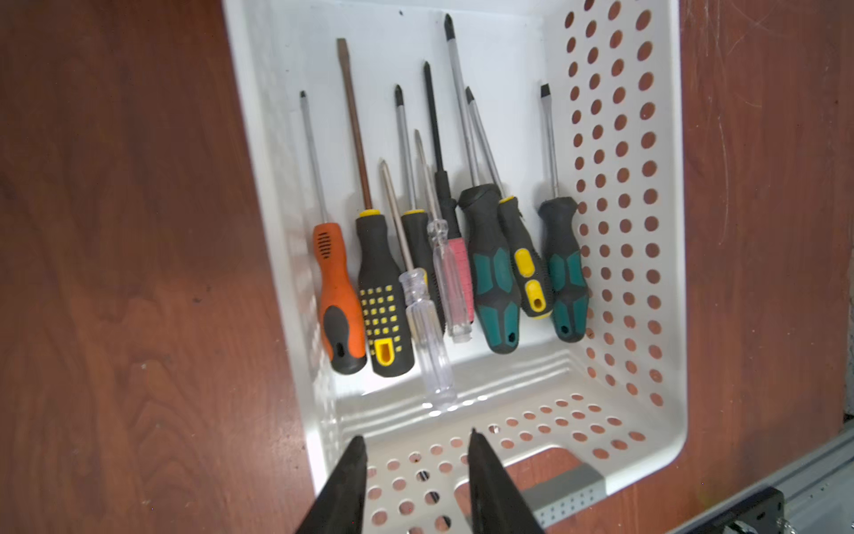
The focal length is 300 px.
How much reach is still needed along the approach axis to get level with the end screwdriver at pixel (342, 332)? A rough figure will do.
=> Around 81 millimetres to go.
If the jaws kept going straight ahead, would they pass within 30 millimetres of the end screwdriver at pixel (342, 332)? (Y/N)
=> N
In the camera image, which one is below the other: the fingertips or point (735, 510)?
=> Point (735, 510) appears below the fingertips in the camera image.
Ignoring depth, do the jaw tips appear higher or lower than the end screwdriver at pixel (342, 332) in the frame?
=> The jaw tips are lower in the frame.
